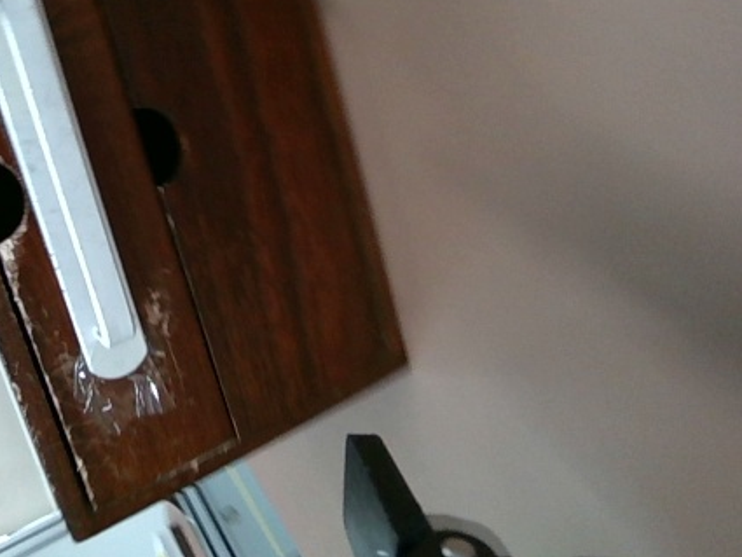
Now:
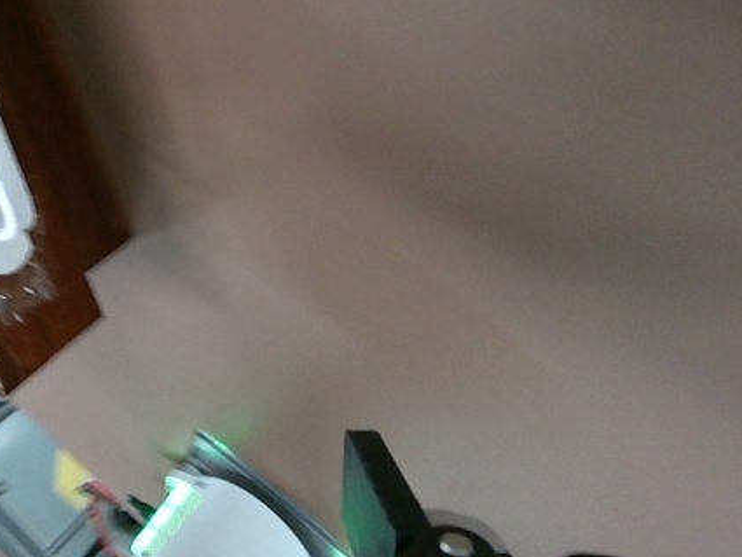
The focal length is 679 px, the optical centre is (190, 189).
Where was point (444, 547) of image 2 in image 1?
on the gripper
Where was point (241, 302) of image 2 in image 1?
[561, 516]
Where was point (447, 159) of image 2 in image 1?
out of view
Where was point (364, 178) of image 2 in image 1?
out of view
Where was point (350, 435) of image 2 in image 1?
on the gripper
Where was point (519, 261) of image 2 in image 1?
out of view
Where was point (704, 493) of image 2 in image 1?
out of view
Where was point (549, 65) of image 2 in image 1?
out of view
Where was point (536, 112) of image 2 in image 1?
out of view
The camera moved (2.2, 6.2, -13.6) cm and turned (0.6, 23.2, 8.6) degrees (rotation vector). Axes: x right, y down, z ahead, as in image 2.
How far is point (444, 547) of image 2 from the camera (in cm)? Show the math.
Match in image 1: it moves with the camera, so can't triangulate
Depth by eye ≈ 10.3 cm
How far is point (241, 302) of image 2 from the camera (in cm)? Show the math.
Match in image 1: (561, 516)
Lens distortion: small
Without the rotation = (561, 516) rotated by (-0.6, -23.2, -8.6) degrees = (294, 449)
Disparity in y = 449 − 302 = 147 px
Pixels from centre = 449 − 189 = 260 px
Depth = (focal length × move down − pixels from centre × move ahead) / disparity = (679 × 6.2 − 260 × (-13.6)) / 147 = (4209.8 − (-3536)) / 147 = 7745.8 / 147 = 52.7 cm
